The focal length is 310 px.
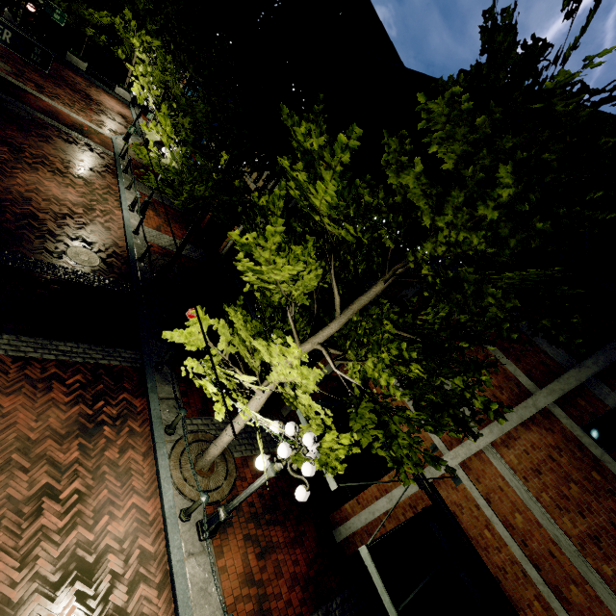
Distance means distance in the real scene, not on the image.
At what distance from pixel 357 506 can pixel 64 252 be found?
12.1 meters

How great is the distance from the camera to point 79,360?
25.5 ft

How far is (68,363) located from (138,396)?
1.78m

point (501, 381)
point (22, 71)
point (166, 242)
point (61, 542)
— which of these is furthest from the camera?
point (22, 71)

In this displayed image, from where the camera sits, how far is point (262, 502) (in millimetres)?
8109

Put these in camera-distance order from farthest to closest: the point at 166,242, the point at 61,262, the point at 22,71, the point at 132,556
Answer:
1. the point at 22,71
2. the point at 166,242
3. the point at 61,262
4. the point at 132,556

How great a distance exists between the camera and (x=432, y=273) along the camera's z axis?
4.39 m

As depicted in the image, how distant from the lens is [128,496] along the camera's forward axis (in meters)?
6.36

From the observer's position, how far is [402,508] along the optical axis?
314 inches

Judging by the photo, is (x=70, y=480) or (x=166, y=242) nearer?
(x=70, y=480)

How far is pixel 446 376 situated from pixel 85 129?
23.5 m

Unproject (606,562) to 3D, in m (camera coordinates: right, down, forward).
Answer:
(5.39, 4.59, 5.55)

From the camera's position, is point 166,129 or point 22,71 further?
point 22,71

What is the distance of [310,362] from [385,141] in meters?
8.58

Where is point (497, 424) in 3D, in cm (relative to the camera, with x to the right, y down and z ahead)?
(427, 264, 695)

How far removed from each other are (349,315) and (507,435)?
473cm

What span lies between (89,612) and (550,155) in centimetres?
882

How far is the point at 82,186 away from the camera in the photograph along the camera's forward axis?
1362cm

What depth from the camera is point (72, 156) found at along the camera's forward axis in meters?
15.0

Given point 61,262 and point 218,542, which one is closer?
point 218,542

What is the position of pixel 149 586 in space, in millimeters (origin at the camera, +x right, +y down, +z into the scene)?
(-2868, 5046, 5578)

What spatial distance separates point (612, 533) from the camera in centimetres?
559

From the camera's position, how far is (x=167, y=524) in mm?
6328
